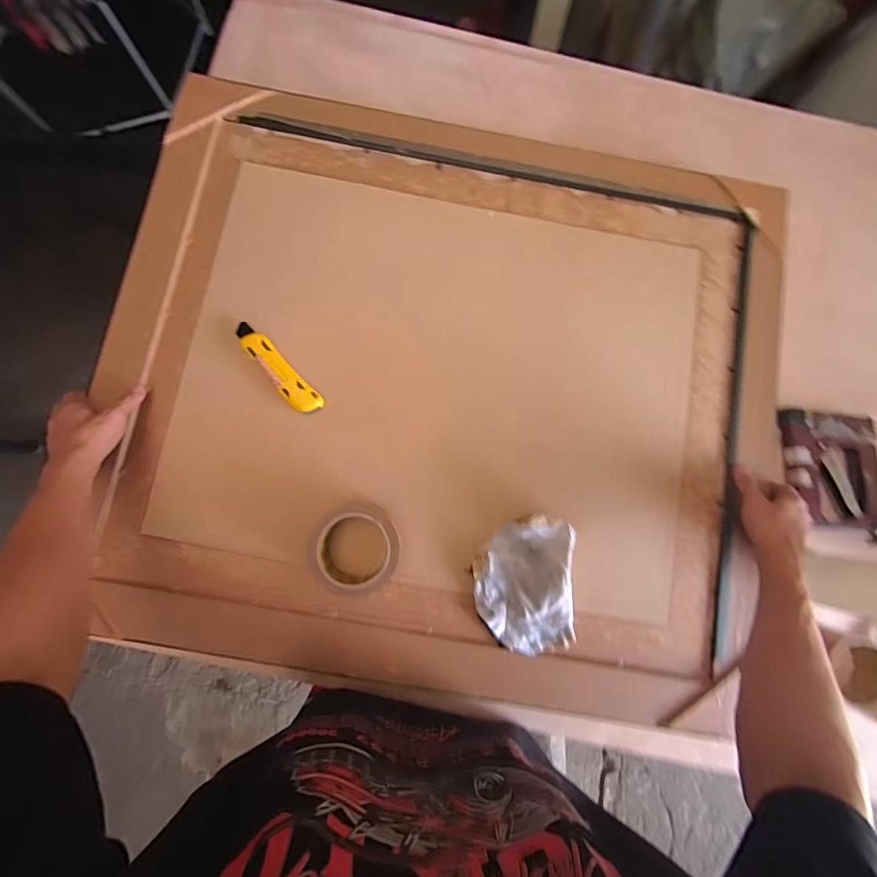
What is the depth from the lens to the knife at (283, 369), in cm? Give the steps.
Opposite edges: (237, 324), (317, 411)
Physical span parallel to the image plane ≈ 15.1 cm
Span in the image = √((317 − 237)² + (411 − 324)²) = 118 px
Focal length ≈ 420 px
Distance from the camera = focal length × physical span / span in the image = 420 × 15.1 / 118 = 53.7 cm
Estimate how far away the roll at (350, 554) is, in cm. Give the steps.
Opposite edges: (357, 504), (357, 593)
Physical span parallel to the image plane ≈ 10.5 cm
Span in the image = 593 − 504 = 89 px
Distance from the camera = focal length × physical span / span in the image = 420 × 10.5 / 89 = 49.6 cm
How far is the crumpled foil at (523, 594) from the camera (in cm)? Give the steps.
Opposite edges: (529, 517), (529, 657)
Physical span parallel to the image plane ≈ 17.0 cm
Span in the image = 657 − 517 = 140 px
Distance from the camera = focal length × physical span / span in the image = 420 × 17.0 / 140 = 51.0 cm
